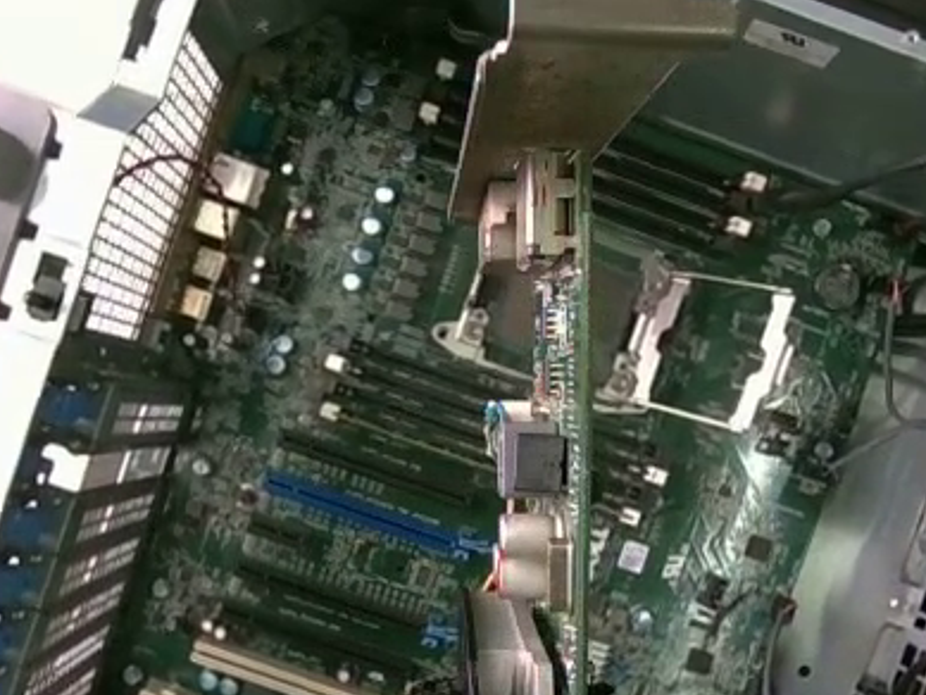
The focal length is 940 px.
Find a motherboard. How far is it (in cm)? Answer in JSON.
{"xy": [355, 334], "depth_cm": 42.0}
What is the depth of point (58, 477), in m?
0.314
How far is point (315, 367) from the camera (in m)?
0.420
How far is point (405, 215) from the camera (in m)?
0.419
